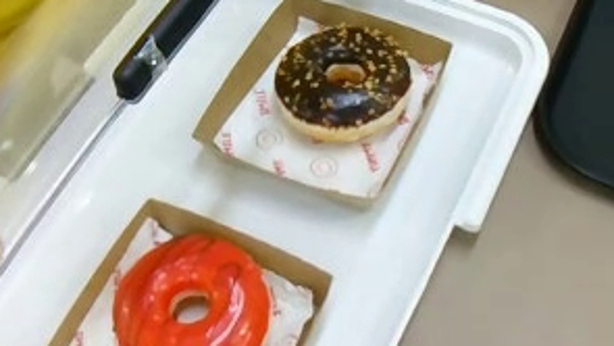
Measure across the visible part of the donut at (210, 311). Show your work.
Real size ~ 8.9 cm
Opposite edges: (115, 311), (269, 311)
Size in the image = 269 - 115 = 154 px
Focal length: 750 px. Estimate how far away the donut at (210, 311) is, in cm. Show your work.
Depth = focal length * real size / size in the image = 750 * 8.9 / 154 = 43.3 cm
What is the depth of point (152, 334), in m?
0.402
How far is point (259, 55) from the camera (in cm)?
53.3
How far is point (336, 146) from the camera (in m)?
0.507
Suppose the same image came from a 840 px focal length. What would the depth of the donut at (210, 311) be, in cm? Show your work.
Depth = focal length * real size / size in the image = 840 * 8.9 / 154 = 48.5 cm
